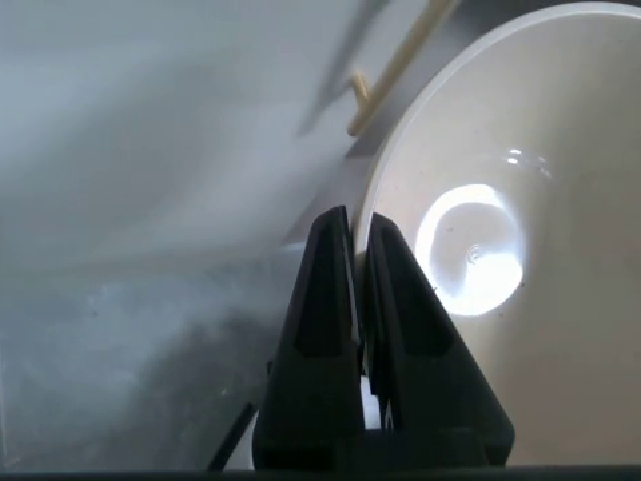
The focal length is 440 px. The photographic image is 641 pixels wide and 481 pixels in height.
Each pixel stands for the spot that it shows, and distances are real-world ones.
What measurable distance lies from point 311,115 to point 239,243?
32.8 cm

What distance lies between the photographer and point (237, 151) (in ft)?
1.296

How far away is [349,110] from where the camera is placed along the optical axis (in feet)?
1.259

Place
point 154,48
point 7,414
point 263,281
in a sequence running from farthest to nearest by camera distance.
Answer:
point 263,281, point 7,414, point 154,48

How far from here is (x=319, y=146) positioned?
0.430 m

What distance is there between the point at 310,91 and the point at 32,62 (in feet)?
0.595

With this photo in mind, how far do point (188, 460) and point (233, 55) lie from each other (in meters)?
0.659

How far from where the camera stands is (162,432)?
701mm

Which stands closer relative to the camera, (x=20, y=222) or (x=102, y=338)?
(x=20, y=222)

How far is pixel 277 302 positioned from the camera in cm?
84.2

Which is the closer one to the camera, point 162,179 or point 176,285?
point 162,179

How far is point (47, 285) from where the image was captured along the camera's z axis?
0.602 meters

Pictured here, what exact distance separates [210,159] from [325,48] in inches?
6.02

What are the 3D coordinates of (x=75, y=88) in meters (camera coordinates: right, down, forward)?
(-0.150, -0.093, 0.266)

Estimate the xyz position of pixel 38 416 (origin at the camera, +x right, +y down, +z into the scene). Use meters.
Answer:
(-0.426, 0.265, 0.647)

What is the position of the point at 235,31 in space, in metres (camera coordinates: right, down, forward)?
(-0.050, -0.124, 0.260)

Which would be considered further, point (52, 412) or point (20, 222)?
point (52, 412)

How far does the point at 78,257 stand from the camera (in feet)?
1.719

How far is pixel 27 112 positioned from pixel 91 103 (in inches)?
1.50

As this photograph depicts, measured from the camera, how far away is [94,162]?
1.126 ft

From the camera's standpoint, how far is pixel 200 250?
643mm

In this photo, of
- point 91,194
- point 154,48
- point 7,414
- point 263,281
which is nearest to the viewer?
point 154,48

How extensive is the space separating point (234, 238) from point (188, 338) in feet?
0.802
